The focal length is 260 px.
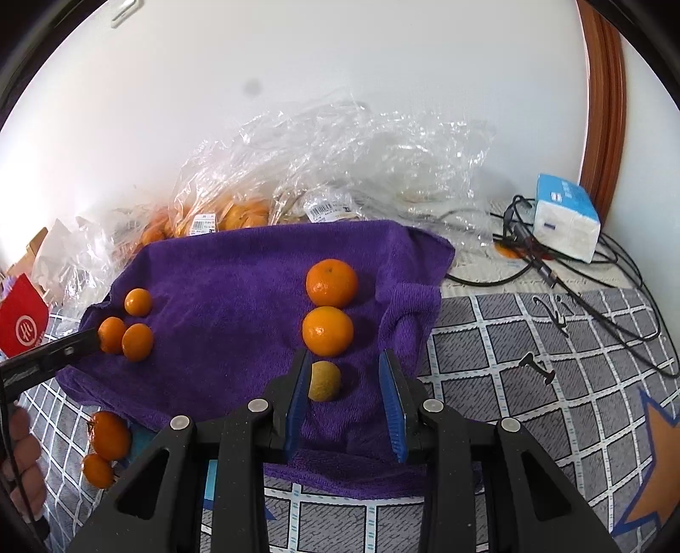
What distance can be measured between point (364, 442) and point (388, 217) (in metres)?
0.223

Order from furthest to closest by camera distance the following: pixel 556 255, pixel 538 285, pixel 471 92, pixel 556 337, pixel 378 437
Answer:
pixel 471 92 > pixel 556 255 > pixel 538 285 > pixel 556 337 > pixel 378 437

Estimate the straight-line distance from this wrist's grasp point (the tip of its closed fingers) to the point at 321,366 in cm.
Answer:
2.7

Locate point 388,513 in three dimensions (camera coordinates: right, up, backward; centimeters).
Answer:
(2.3, -12.0, -10.1)

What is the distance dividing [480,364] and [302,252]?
0.189 m

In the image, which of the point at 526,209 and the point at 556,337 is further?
the point at 526,209

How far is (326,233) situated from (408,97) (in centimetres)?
23.7

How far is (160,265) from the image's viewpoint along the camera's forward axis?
27.8 cm

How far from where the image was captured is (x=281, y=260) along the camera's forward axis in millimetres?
261

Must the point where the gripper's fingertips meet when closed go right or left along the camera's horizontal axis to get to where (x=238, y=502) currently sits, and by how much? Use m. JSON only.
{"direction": "left", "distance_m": 0.024}

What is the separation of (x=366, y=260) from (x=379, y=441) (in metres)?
0.158

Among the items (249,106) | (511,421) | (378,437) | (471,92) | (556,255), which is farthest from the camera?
(249,106)

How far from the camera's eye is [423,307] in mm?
151

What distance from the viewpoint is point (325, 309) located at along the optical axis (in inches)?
6.79

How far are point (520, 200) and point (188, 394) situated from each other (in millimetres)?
468

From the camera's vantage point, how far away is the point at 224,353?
7.38 inches

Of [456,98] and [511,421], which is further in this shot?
[456,98]

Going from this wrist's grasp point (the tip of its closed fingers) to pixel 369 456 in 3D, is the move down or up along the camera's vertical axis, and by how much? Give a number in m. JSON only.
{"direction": "down", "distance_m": 0.055}

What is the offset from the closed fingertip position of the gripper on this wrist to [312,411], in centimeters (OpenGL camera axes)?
(-2.1, -3.8, -2.0)

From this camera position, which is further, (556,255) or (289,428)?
(556,255)

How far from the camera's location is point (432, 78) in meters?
0.257

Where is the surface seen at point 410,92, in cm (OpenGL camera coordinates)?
(9.0, 26.9, -27.6)

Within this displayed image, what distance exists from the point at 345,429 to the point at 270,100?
40.0 centimetres

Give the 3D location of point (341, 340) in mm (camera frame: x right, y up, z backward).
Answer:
(-2, -32, -164)

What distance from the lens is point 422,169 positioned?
0.913ft

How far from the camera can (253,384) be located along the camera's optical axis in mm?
166

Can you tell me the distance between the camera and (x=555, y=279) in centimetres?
19.8
